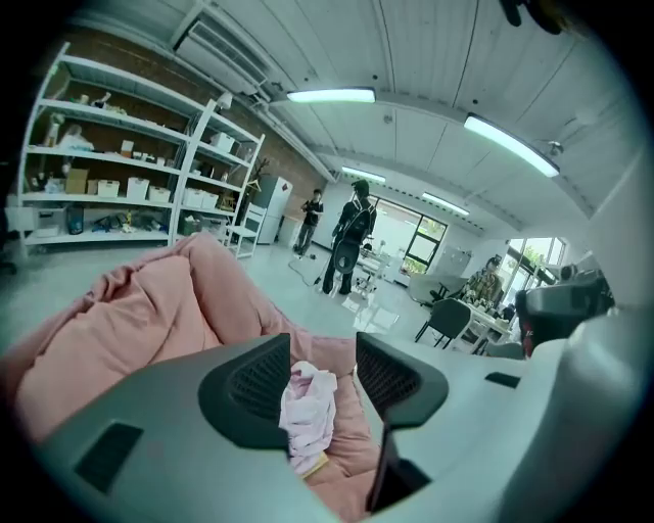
(1) Depth ordering question: the surface at (x=342, y=329) in front of the surface at (x=376, y=141) relative to the camera? True or false?
Solution: true
(2) Depth ordering question: the surface at (x=308, y=312) in front of the surface at (x=331, y=202) relative to the camera? True or false?
Solution: true
(3) Depth ordering question: the surface at (x=400, y=169) in front of the surface at (x=367, y=212) relative to the camera? True or false?
Solution: false
(4) Report the depth value at the surface at (x=258, y=253). Measure in m. A rough figure will do.
Solution: around 3.4 m
